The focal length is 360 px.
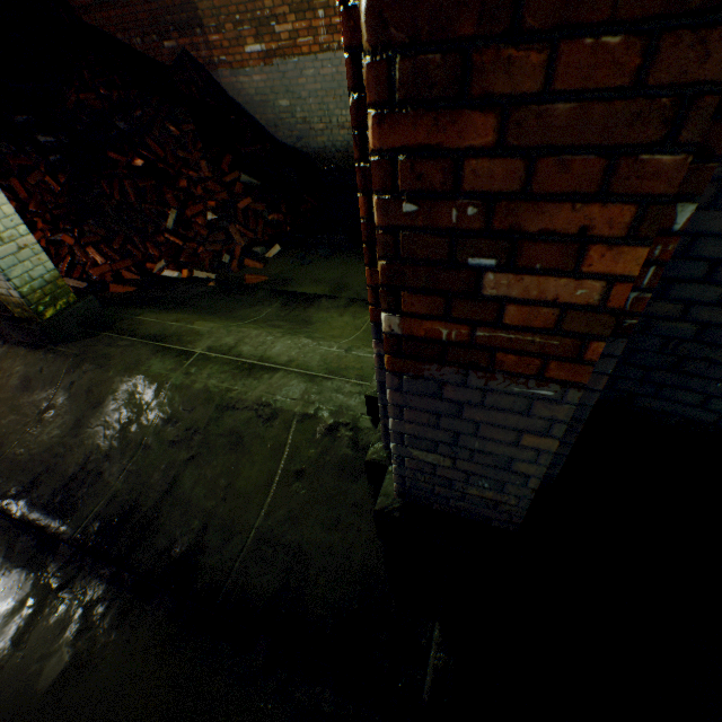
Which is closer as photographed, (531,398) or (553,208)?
(553,208)

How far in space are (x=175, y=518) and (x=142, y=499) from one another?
0.35 metres

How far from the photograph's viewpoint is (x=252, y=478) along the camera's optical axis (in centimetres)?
265

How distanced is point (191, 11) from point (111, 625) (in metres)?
8.01

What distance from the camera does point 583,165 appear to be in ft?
2.50

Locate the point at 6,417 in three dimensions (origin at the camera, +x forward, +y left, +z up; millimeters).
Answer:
(3418, 3359, -539)

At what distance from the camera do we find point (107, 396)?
327cm

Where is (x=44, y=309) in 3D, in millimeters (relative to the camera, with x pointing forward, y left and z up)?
(3639, 3190, 517)

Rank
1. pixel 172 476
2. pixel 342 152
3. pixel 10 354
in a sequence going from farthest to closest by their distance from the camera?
pixel 342 152
pixel 10 354
pixel 172 476

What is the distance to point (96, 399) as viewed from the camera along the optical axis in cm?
329

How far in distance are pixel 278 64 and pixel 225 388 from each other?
18.8 ft

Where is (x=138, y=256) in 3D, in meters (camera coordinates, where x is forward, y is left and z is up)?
(5.75, 3.55, 1.66)

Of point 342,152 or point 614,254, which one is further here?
point 342,152

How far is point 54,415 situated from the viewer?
332 centimetres

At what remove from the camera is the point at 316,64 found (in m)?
5.65

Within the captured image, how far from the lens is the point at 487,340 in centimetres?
114

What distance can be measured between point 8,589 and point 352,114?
3580 mm

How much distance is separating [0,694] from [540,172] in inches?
141

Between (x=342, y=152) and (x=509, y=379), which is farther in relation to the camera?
(x=342, y=152)

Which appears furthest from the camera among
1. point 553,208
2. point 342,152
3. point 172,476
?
point 342,152

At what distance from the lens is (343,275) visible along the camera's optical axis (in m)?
5.18

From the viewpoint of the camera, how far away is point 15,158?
564 cm

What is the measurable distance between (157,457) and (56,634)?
3.81ft
